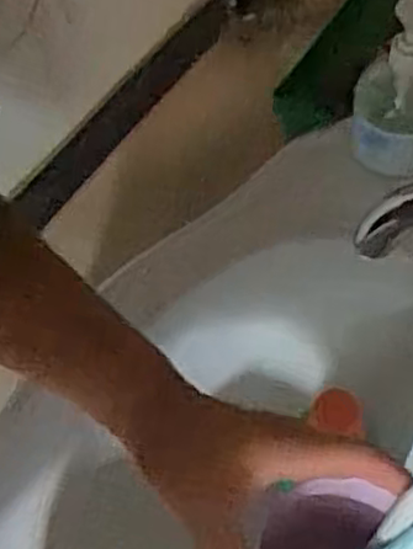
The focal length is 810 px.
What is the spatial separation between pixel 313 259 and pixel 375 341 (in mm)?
94

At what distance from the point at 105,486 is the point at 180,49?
1239mm

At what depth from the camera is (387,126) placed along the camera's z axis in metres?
0.684

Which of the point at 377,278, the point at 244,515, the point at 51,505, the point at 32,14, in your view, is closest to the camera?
the point at 244,515

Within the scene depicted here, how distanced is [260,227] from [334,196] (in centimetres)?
7.2

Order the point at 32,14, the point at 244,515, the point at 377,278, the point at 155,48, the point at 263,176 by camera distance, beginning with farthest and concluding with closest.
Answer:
the point at 155,48 > the point at 32,14 > the point at 263,176 > the point at 377,278 > the point at 244,515

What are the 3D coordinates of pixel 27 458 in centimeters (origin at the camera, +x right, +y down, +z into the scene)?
(-12.7, 13.2, 60.6)

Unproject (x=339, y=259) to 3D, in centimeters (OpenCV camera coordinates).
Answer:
(11.5, -1.3, 69.0)

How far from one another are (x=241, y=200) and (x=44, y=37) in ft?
2.655

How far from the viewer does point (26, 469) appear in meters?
0.602

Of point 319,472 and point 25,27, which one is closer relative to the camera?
point 319,472

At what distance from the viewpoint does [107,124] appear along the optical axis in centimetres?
172.9

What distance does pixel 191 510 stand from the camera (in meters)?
0.397

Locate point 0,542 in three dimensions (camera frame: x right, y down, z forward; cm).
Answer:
(-14.0, 18.3, 58.2)

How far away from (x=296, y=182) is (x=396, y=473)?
1.293 ft

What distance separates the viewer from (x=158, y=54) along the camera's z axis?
167.0 centimetres

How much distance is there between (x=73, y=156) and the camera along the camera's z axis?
1755 millimetres

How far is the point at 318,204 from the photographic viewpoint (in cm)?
71.9

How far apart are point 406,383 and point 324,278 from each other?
0.118 metres

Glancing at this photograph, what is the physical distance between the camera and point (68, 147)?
5.754 feet

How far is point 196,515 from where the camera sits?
39.6 cm

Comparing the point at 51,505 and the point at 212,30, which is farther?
the point at 212,30
